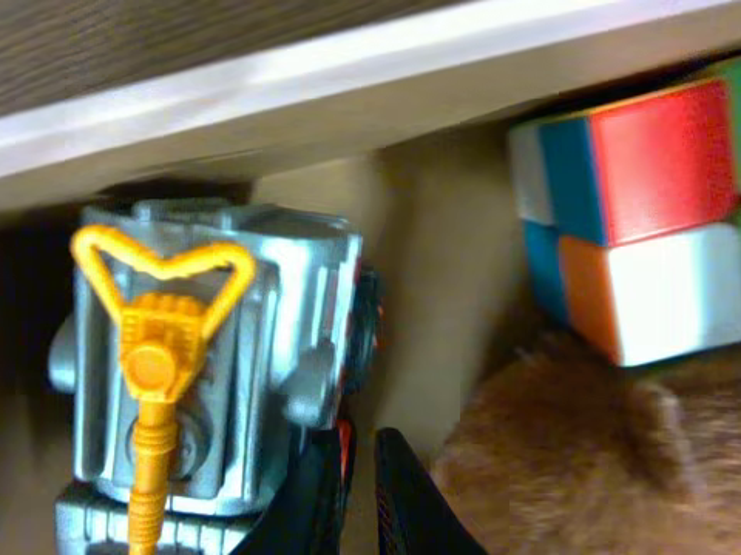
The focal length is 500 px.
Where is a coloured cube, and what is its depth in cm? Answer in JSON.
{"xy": [658, 290], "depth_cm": 9.1}
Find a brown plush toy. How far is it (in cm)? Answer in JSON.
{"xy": [689, 460], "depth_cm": 8.5}
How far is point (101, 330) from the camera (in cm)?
8.4
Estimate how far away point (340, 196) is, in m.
0.141
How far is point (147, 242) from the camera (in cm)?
8.4
